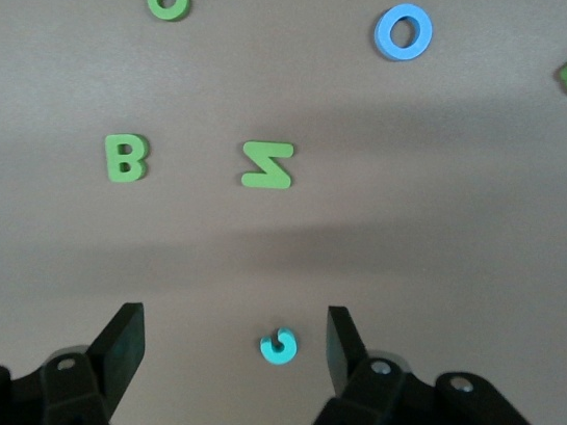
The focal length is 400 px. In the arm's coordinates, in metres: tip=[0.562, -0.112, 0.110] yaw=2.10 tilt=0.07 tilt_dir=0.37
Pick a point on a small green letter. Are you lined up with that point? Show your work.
Small green letter: pixel (126, 165)
Going straight down, the gripper lands at: (247, 244)
Offset right in the image ~ -0.079 m
Offset up in the image ~ 0.057 m
Image right, in the arm's axes = (cos(yaw), sin(yaw)) = (cos(2.10), sin(2.10)) = (-0.505, 0.863)
Image up, in the arm's axes = (-sin(yaw), cos(yaw)) = (-0.863, -0.505)
Move = offset right * image right + offset up * image up = -0.079 * (-0.505, 0.863) + 0.057 * (-0.863, -0.505) = (-0.009, -0.097) m
New position = tip + move = (0.562, -0.112) + (-0.009, -0.097) = (0.553, -0.209) m
Length of the move = sqrt((-0.009)**2 + (-0.097)**2) = 0.097 m
Lined up (within 0.02 m)? 0.097 >= 0.02, so no
